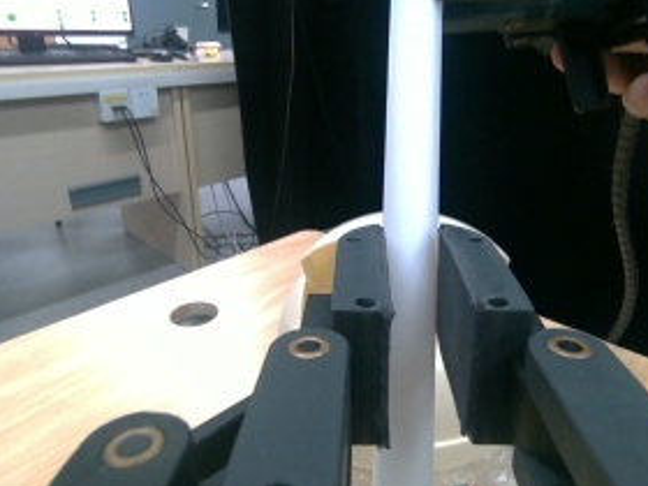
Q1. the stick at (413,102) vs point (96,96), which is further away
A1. point (96,96)

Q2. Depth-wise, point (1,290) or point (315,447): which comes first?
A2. point (315,447)

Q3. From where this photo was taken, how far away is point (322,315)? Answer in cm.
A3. 8.7

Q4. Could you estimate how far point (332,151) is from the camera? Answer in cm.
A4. 152.3

